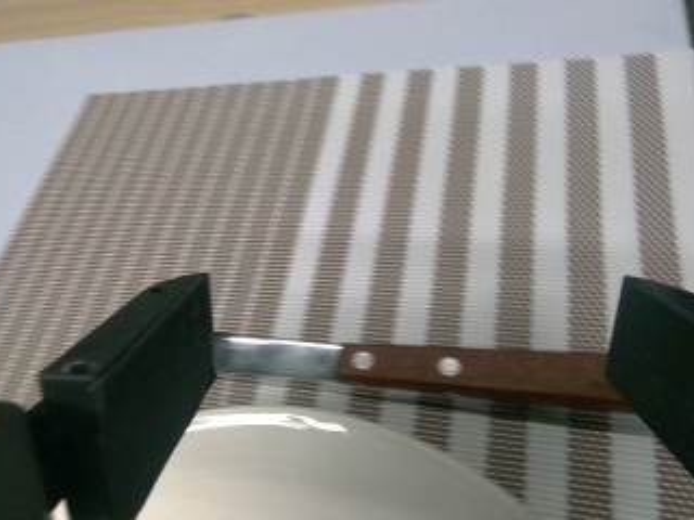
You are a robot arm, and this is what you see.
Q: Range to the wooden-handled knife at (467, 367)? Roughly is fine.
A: 5 in
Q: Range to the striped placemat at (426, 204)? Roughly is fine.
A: 7 in
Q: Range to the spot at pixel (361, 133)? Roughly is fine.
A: 8 in
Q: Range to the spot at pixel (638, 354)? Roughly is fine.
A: 3 in
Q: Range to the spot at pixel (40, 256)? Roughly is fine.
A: 9 in
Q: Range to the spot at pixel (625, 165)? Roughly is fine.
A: 7 in
